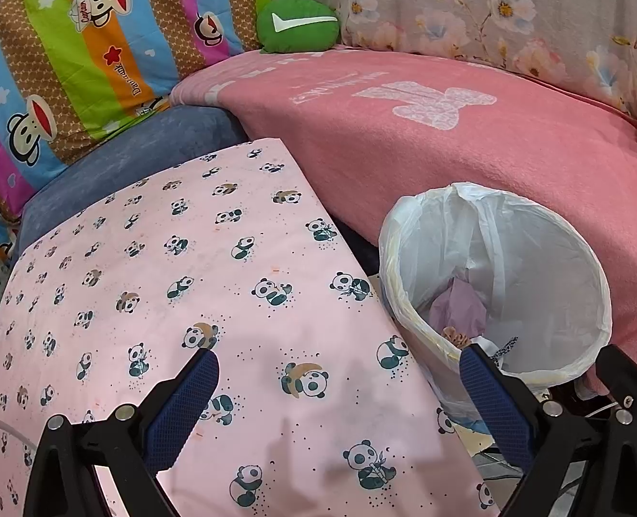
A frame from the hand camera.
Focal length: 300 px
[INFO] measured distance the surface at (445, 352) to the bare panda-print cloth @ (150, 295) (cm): 28.2
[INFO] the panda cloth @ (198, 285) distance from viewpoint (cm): 27.7
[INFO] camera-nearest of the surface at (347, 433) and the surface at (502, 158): surface at (347, 433)
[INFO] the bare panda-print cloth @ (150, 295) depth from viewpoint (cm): 27.6
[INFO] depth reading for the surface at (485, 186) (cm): 32.9
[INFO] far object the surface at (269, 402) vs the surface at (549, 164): surface at (549, 164)
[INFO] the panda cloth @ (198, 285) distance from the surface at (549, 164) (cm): 46.1
